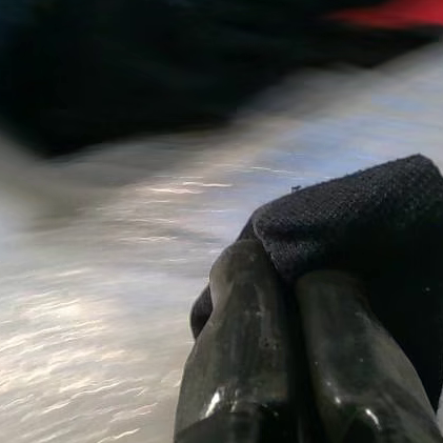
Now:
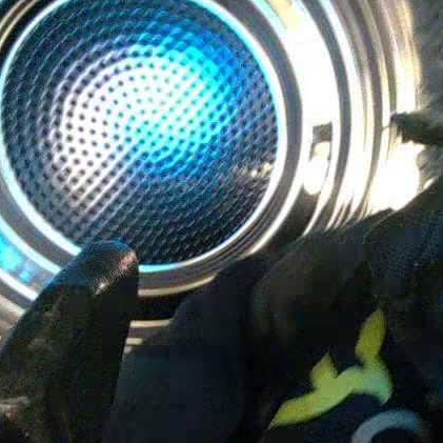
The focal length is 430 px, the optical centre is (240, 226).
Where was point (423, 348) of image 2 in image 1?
on the gripper
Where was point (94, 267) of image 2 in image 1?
on the gripper
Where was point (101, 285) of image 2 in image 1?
on the gripper
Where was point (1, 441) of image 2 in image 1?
on the gripper
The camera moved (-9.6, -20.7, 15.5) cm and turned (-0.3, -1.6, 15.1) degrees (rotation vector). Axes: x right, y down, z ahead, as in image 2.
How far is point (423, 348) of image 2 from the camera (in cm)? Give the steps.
Same point in image 1: it moves with the camera, so can't triangulate
Depth ≈ 9.4 cm
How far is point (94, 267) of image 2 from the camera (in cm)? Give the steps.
Same point in image 1: it moves with the camera, so can't triangulate
Depth ≈ 7.7 cm
